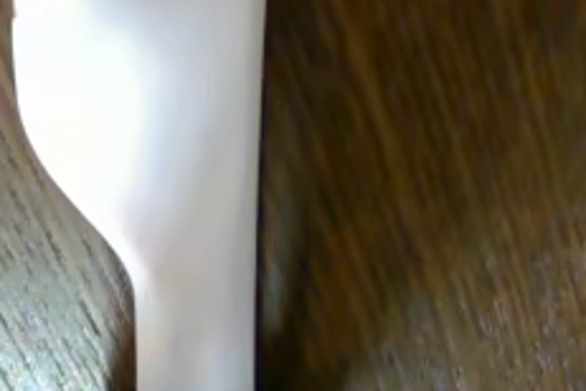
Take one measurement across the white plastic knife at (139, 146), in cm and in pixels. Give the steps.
Real span ~ 2.1 cm
Opposite edges: (35, 142), (258, 151)
Span in the image = sqrt((258 - 35)**2 + (151 - 142)**2) = 223 px
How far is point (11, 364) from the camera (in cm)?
9.4
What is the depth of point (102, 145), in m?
0.08
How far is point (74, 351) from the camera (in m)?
0.09
